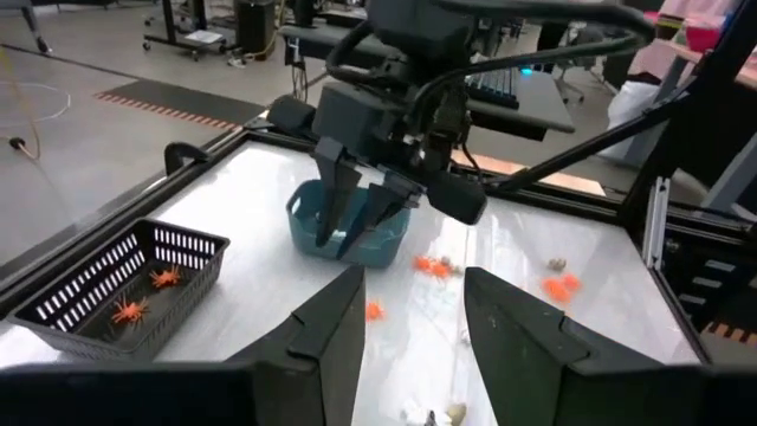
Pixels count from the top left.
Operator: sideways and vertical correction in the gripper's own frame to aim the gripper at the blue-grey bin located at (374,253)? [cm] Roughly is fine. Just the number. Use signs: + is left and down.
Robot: 2, 15
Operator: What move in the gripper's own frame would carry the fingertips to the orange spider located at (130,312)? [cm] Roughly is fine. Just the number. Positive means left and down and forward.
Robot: 26, 17, 23
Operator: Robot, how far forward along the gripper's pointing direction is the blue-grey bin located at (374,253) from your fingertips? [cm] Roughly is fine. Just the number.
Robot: 33
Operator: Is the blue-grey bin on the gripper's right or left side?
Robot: left
